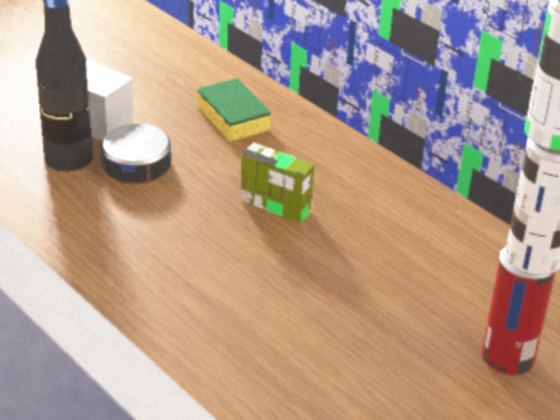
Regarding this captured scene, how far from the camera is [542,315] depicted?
1180 mm

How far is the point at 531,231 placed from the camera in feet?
3.63

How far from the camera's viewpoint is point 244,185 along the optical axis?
1414 mm

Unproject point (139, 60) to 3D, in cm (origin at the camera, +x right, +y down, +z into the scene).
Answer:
(-19.3, -20.6, 167.4)

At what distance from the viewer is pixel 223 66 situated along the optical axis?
5.477 ft

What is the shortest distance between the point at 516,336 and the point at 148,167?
485 millimetres

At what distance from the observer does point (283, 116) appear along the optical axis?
5.170 ft

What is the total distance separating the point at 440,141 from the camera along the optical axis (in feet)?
6.49

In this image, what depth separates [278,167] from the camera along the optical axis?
137.2 cm

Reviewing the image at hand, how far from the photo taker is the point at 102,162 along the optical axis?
145.3 centimetres

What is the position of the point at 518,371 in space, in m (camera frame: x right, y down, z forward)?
(0.233, 0.159, 1.216)

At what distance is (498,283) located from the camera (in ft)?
3.85

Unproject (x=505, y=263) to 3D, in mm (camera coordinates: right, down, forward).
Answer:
(210, 50, 1154)

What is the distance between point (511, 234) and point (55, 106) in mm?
564

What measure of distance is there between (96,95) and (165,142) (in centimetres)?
10.6
